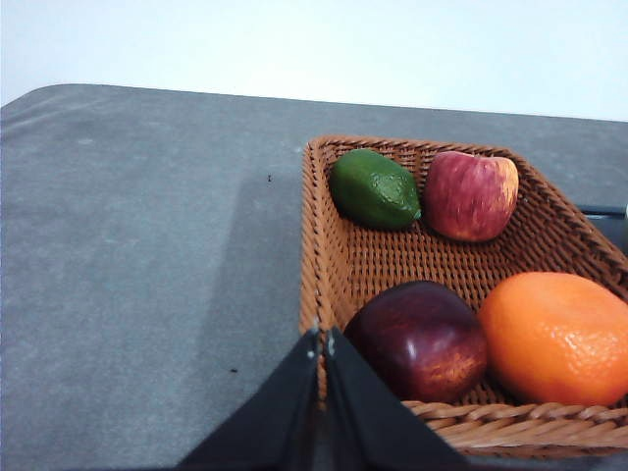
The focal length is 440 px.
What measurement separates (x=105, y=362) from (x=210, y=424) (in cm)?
7.6

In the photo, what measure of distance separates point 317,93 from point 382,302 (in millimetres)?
560

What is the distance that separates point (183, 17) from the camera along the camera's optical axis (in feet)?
2.12

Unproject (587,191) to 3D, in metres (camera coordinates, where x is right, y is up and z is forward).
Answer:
(0.291, 0.048, 0.501)

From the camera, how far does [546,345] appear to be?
0.21 m

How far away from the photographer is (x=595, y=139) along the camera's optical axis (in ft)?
2.16

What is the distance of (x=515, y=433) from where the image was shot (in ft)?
0.54

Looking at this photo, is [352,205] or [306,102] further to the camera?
[306,102]

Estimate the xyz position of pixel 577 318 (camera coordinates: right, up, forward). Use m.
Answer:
(0.118, -0.039, 0.211)

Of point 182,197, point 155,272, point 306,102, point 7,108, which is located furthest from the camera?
point 306,102

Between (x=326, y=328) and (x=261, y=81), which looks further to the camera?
(x=261, y=81)

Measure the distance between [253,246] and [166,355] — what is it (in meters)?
0.12

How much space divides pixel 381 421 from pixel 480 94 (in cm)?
73.1

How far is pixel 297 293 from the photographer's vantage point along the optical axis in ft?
1.04

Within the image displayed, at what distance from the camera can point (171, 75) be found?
689mm

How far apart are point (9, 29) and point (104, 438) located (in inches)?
26.76

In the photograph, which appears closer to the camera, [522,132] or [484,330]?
[484,330]

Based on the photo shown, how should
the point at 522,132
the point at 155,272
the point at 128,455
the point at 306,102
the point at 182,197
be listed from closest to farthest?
the point at 128,455
the point at 155,272
the point at 182,197
the point at 522,132
the point at 306,102

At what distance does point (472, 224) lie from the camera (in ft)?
1.11

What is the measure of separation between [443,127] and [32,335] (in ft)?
1.84

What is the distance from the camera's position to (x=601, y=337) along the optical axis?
0.20 metres

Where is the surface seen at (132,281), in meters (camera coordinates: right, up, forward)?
(-0.137, -0.033, 0.316)

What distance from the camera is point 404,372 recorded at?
0.20 m
